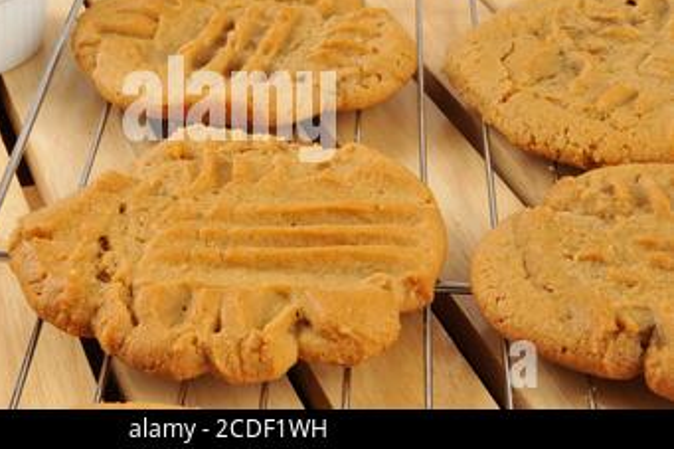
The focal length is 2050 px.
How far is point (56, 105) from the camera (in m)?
0.652
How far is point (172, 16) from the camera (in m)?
0.662
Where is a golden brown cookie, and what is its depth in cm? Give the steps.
Pixel: (236, 258)
Edge pixels: (14, 269), (445, 242)
Span in the image = √((445 − 14)² + (269 − 242)²) = 432 px
Actual span ≈ 11.6 cm
Depth = focal length × actual span / span in the image = 2050 × 11.6 / 432 = 55.0 cm
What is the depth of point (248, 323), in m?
0.532
